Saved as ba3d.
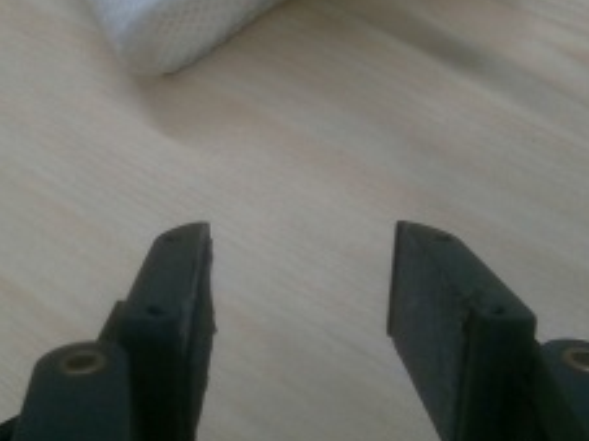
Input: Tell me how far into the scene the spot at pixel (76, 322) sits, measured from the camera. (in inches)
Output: The spot at pixel (76, 322) sits about 5.6 inches away.
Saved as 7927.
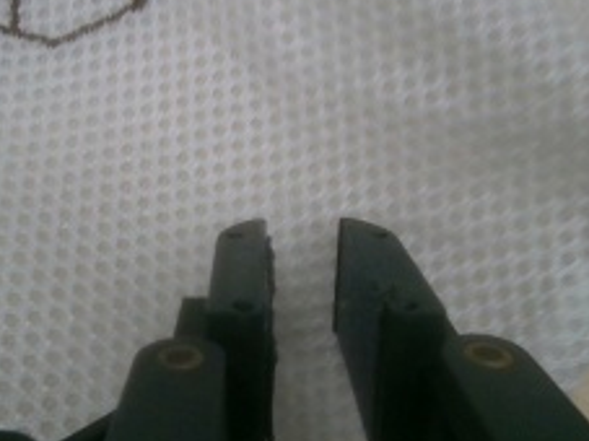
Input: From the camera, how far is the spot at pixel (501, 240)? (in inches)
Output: Maybe 4.3 inches.
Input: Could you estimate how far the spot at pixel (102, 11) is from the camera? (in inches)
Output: 4.7 inches or so.
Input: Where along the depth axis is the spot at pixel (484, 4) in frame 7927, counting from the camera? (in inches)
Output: Looks like 4.4 inches.
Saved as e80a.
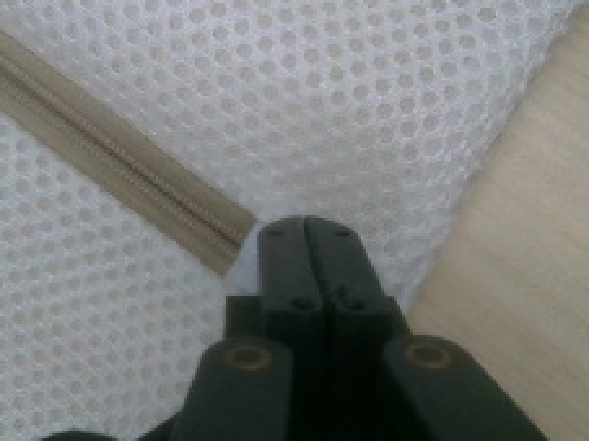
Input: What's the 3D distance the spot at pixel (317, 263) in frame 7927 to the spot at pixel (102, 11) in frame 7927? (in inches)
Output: roughly 2.9 inches
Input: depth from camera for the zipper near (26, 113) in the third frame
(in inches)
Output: Maybe 4.3 inches.
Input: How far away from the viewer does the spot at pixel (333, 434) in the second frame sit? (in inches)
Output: That's 3.4 inches.
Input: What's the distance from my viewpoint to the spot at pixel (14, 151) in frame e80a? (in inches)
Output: Depth: 4.2 inches.
